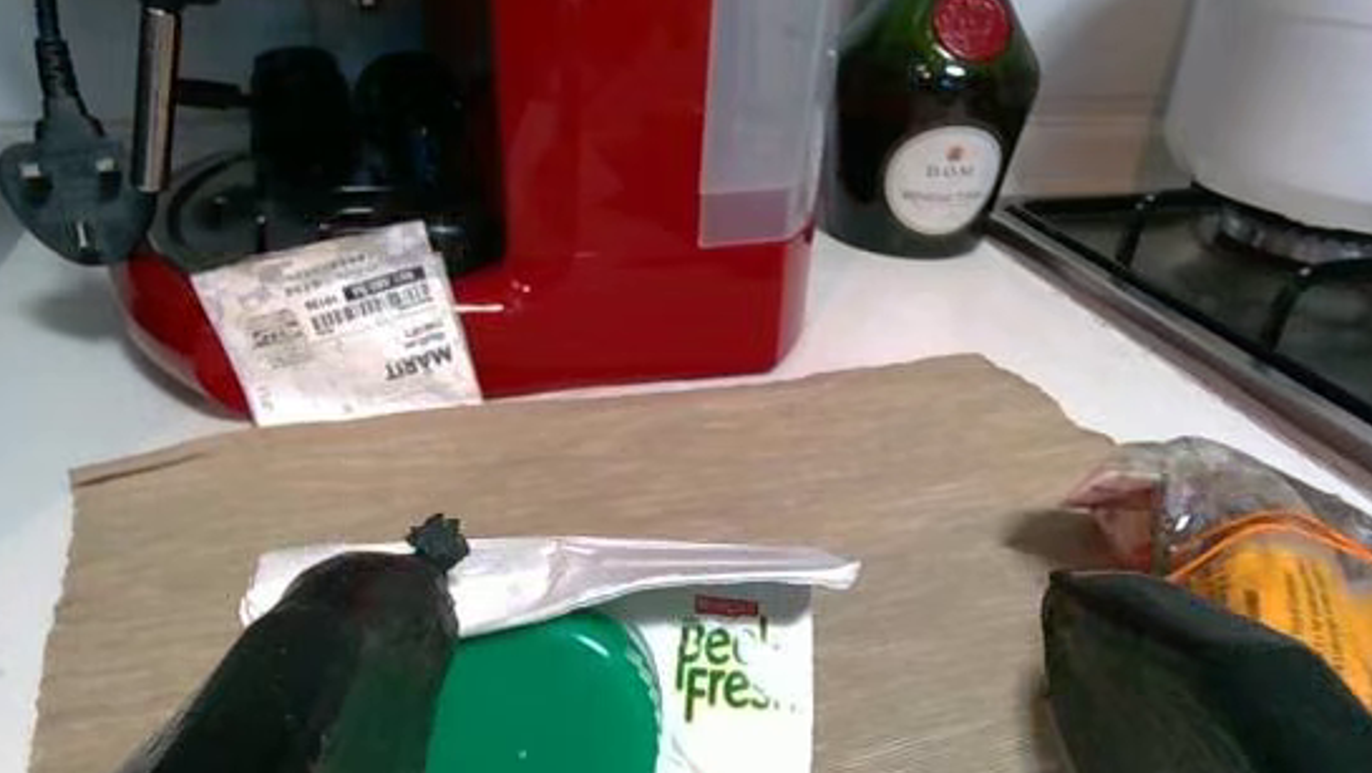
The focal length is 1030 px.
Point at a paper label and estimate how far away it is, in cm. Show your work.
Position in the image: (343, 323)
Opposite edges: (229, 362), (459, 308)
Apparent span = √((459 − 229)² + (362 − 308)²) = 236 px
True span ≈ 7.5 cm
Depth = focal length × true span / apparent span = 1030 × 7.5 / 236 = 32.7 cm
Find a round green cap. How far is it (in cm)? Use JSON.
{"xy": [539, 733], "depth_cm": 11.4}
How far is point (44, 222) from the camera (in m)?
0.341
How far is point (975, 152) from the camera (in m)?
0.483
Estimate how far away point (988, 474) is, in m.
0.335
